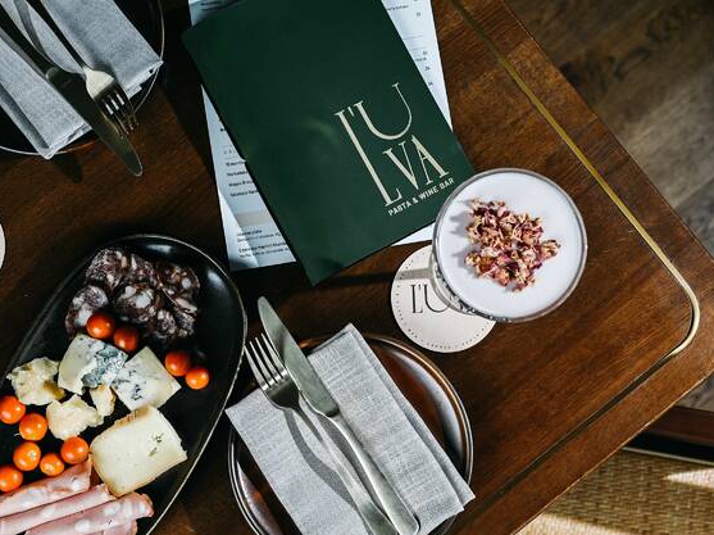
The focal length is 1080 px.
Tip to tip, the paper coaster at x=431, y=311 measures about 82 millimeters.
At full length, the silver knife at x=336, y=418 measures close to 210 millimeters.
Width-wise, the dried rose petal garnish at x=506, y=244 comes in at 59 millimeters.
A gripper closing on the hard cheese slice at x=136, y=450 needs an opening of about 68 millimeters.
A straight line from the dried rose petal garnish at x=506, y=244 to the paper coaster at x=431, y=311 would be 102 millimeters long.
